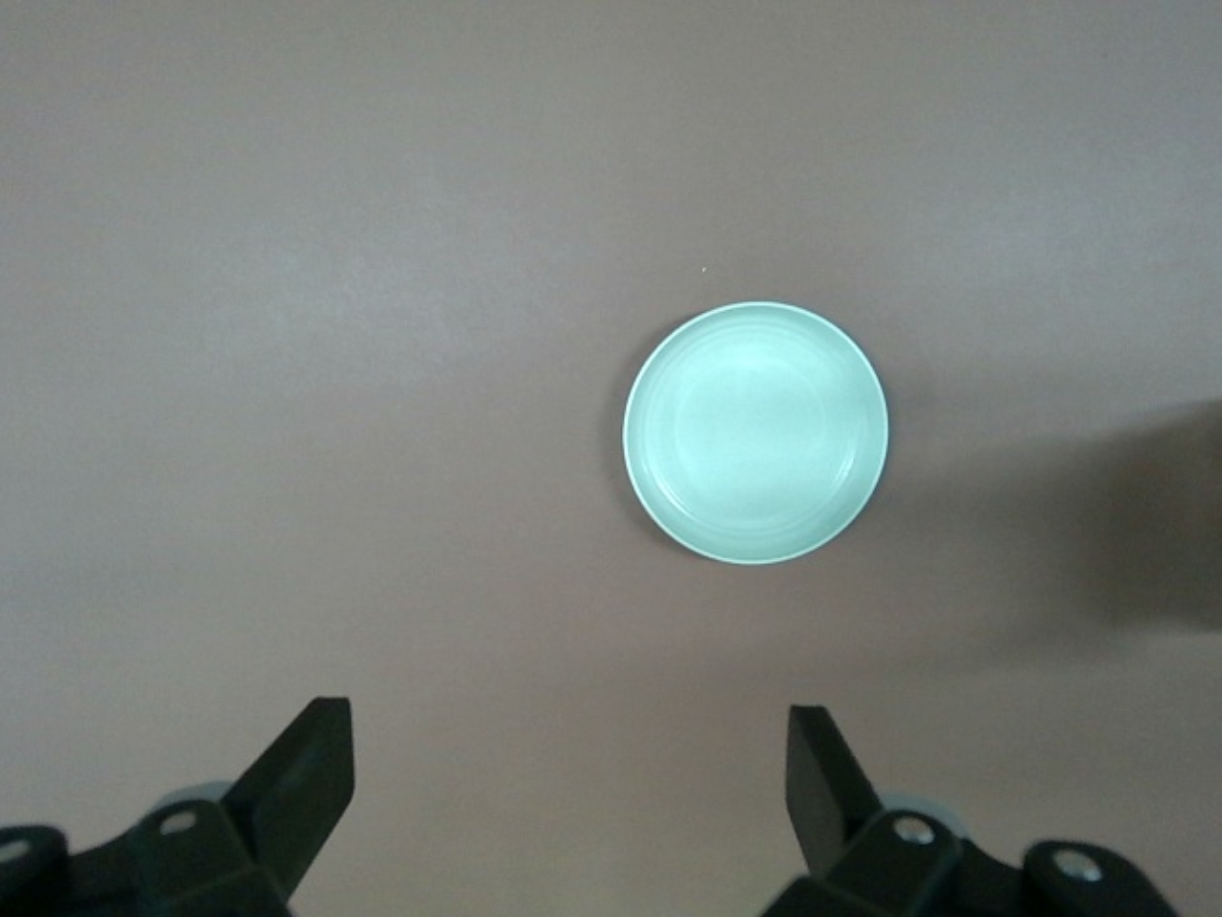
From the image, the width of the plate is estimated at 0.187 m.
